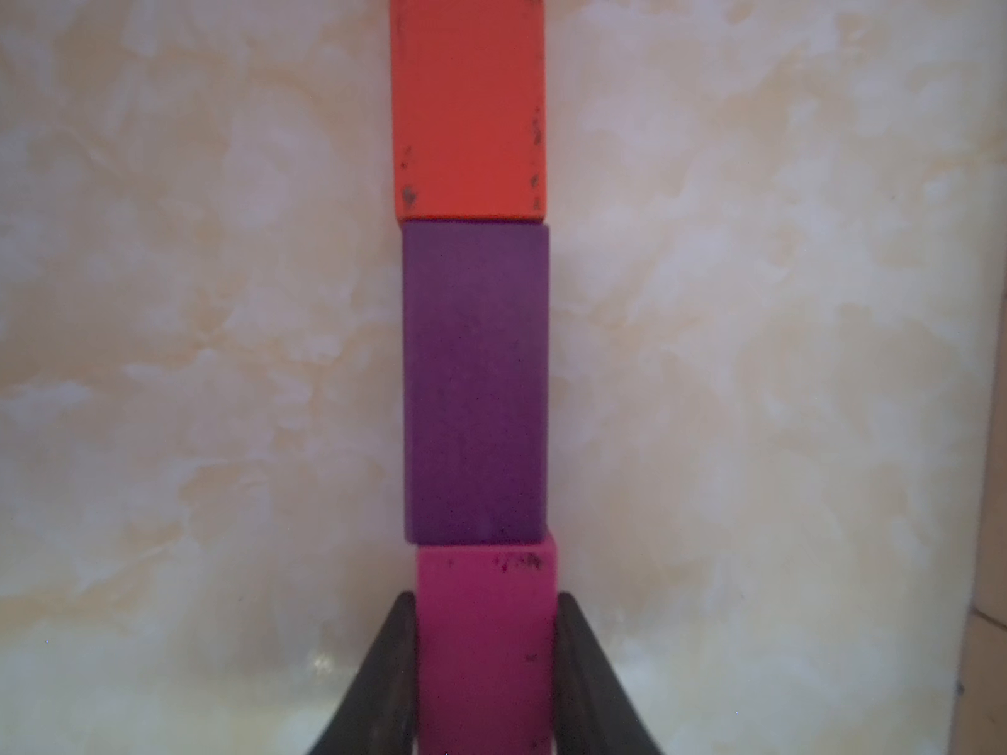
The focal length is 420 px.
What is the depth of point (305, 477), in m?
0.10
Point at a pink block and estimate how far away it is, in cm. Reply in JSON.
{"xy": [484, 588], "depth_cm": 8.3}
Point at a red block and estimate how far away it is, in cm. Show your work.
Location: (467, 48)
Edges: (392, 110), (543, 109)
Size in pixels = sqrt((543 - 392)^2 + (110 - 109)^2) = 151 px
Actual size: about 2.8 cm
Distance = focal length * actual size / size in pixels = 420 * 2.8 / 151 = 7.8 cm
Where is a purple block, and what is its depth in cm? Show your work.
Location: (476, 268)
Edges: (405, 383), (547, 383)
Size in pixels = 547 - 405 = 142 px
Actual size: about 2.8 cm
Distance = focal length * actual size / size in pixels = 420 * 2.8 / 142 = 8.3 cm
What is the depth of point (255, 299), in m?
0.09
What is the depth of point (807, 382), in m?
0.10
